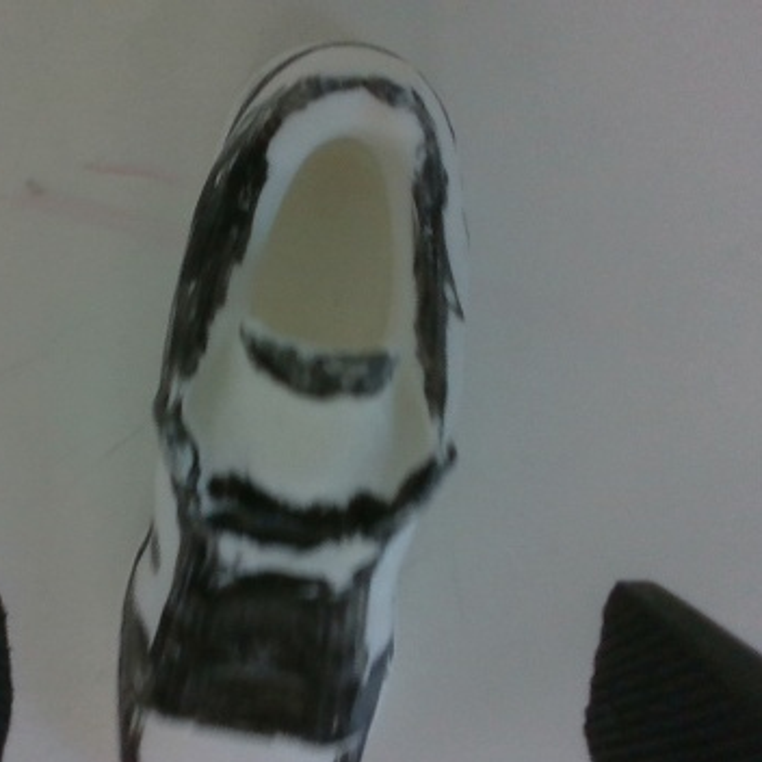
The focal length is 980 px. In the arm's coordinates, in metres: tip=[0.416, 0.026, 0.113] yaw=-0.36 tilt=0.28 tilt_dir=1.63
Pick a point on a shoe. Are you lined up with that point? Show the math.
Shoe: at (297, 576)
Going straight down, the gripper lands at: (319, 544)
Offset right in the picture ≈ -0.004 m
Offset up in the picture ≈ -0.007 m
Picture right, in the arm's axes = (cos(yaw), sin(yaw)) = (cos(-0.36), sin(-0.36)) = (0.936, -0.352)
Picture up, in the arm's axes = (-sin(yaw), cos(yaw)) = (0.352, 0.936)
Move = offset right × picture right + offset up × picture up = -0.004 × (0.936, -0.352) + (-0.007) × (0.352, 0.936) = (-0.006, -0.005) m
Goal = tip + move = (0.416, 0.026) + (-0.006, -0.005) = (0.410, 0.021) m
Length of the move = √((-0.006)² + (-0.005)²) = 0.008 m
Lined up (within 0.02 m)? 0.008 < 0.02, so yes
